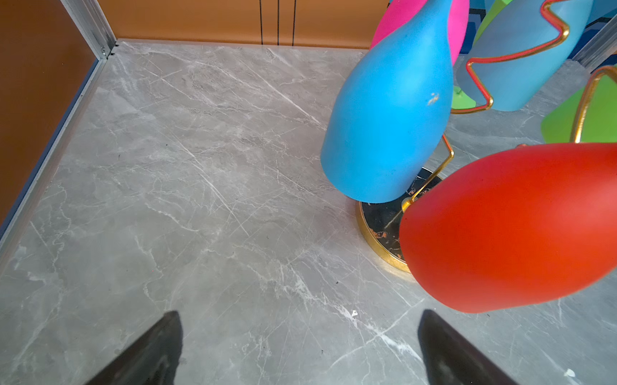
(1) Who's farther from the camera here, the surface at (151,340) or the surface at (189,31)? Tell me briefly.
Solution: The surface at (189,31), by depth.
(2) Measure the surface at (104,241) to the surface at (151,340), straight line. Tell me briefly.
Solution: Best guess: 299 millimetres.
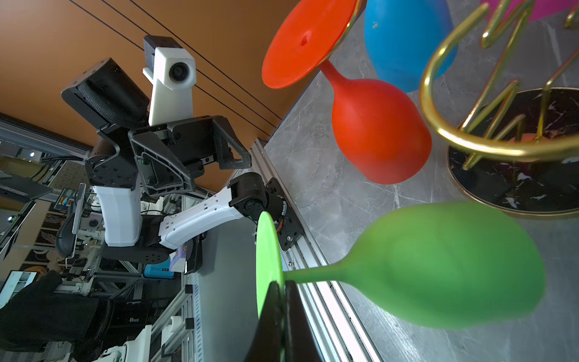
(3) Who's farther from the camera here, the surface at (372,283) or the surface at (189,113)? Tell me briefly.
Solution: The surface at (189,113), by depth.
(4) Measure the surface at (81,219) to the surface at (372,283), straight line. Tell me briefly.
Solution: Best guess: 736 millimetres.
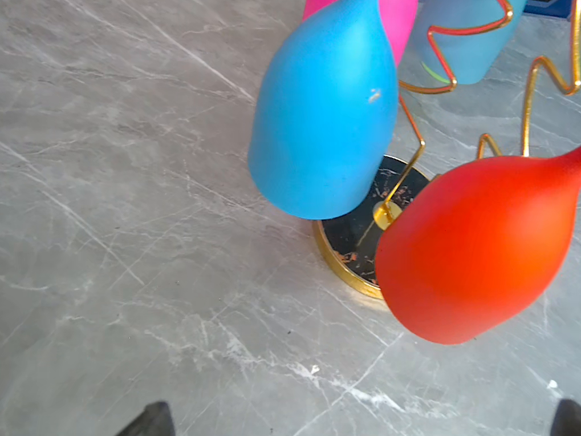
(5) Who's farther from the camera here, the surface at (510,184) or the surface at (76,405)? Tell me briefly.
Solution: The surface at (76,405), by depth.
(6) Measure the surface at (76,405) to the surface at (510,184), straight line. Tell me briefly.
Solution: Best guess: 318 millimetres.
